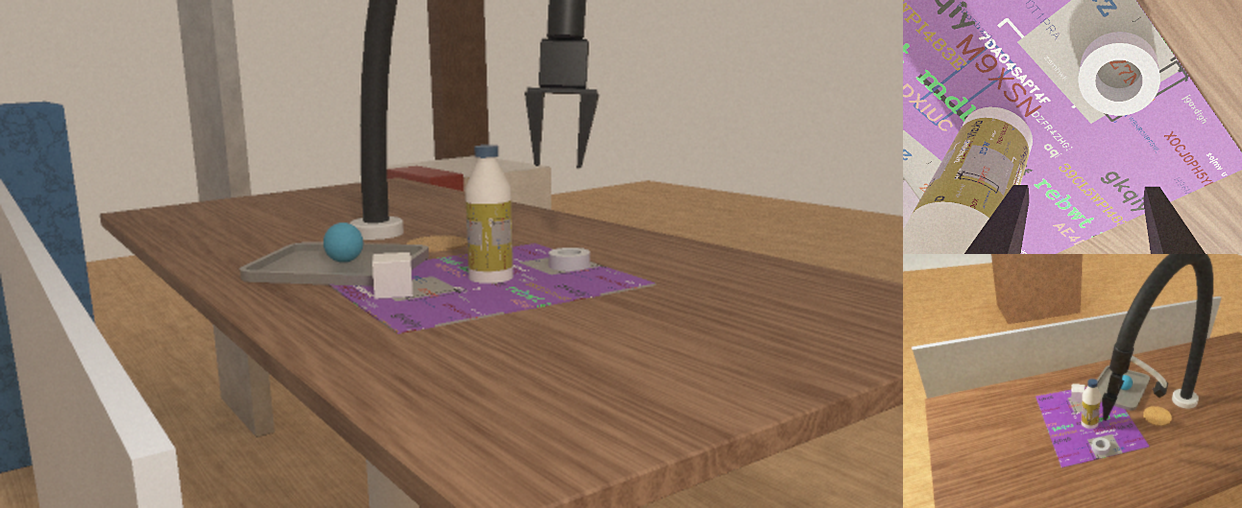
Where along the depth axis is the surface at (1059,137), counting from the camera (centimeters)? Looks like 32.3 cm.
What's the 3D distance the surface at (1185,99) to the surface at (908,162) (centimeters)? Roughly 24.2 cm in a straight line.
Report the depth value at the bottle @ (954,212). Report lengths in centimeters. Approximately 22.4 cm.
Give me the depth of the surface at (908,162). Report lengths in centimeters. I'd estimate 35.5 cm.
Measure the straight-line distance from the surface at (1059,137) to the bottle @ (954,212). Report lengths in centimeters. Roughly 12.0 cm.
